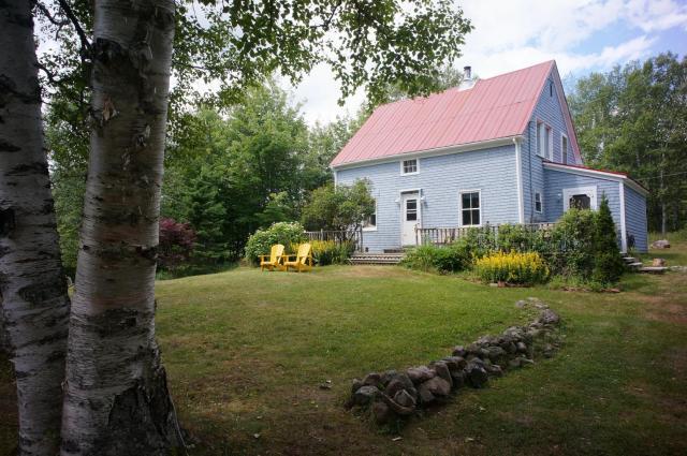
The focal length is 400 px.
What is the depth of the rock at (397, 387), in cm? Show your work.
Edge pixels: (385, 388), (412, 385)
True span ≈ 22.3 cm
Apparent span = √((412 − 385)² + (388 − 385)²) = 27 px
Depth = focal length × true span / apparent span = 400 × 22.3 / 27 = 330.4 cm
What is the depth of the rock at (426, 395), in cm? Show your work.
Edge pixels: (419, 385), (430, 403)
True span ≈ 17.7 cm
Apparent span = √((430 − 419)² + (403 − 385)²) = 21 px
Depth = focal length × true span / apparent span = 400 × 17.7 / 21 = 337.1 cm
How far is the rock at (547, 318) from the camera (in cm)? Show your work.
Edge pixels: (537, 319), (560, 319)
True span ≈ 36.0 cm
Apparent span = 560 − 537 = 23 px
Depth = focal length × true span / apparent span = 400 × 36.0 / 23 = 626.1 cm
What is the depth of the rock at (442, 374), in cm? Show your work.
Edge pixels: (437, 361), (452, 386)
True span ≈ 26.6 cm
Apparent span = √((452 − 437)² + (386 − 361)²) = 29 px
Depth = focal length × true span / apparent span = 400 × 26.6 / 29 = 366.9 cm
